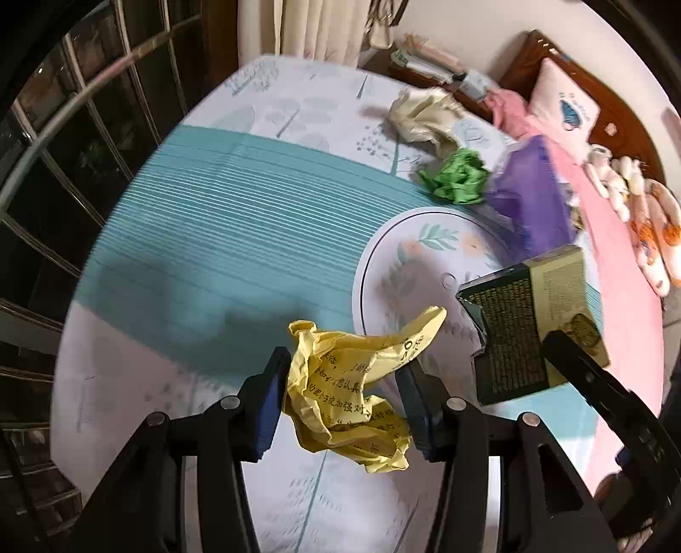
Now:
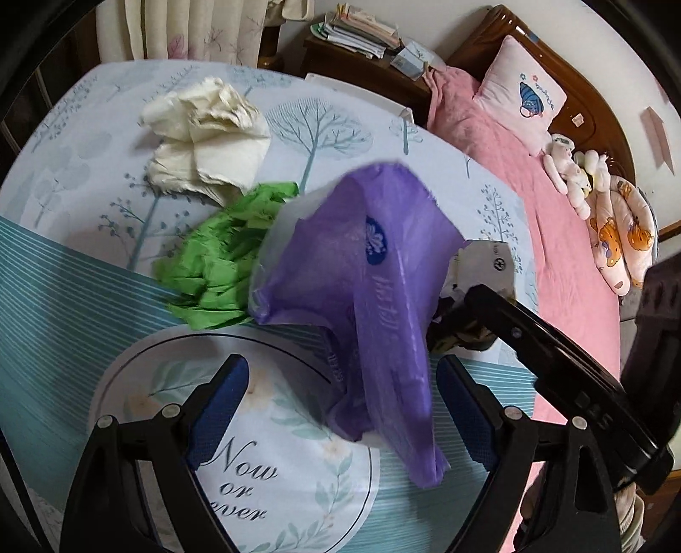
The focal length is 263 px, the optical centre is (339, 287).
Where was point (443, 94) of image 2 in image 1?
[502, 114]
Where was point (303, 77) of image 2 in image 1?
hidden
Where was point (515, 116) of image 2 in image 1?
[559, 131]
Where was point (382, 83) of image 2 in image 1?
hidden
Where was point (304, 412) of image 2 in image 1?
[499, 263]
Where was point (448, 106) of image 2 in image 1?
[507, 124]
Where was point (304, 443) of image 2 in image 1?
hidden
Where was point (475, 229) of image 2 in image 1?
hidden
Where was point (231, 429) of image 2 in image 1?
[467, 266]
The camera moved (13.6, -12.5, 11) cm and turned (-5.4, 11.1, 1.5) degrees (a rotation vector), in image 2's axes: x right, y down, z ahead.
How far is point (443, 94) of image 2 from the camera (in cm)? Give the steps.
In image 1: (502, 114)
Lens distortion: too large to triangulate
Depth by eye ≈ 62.2 cm
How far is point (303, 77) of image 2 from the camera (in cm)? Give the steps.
In image 1: hidden, so can't triangulate
Depth by eye ≈ 66.4 cm
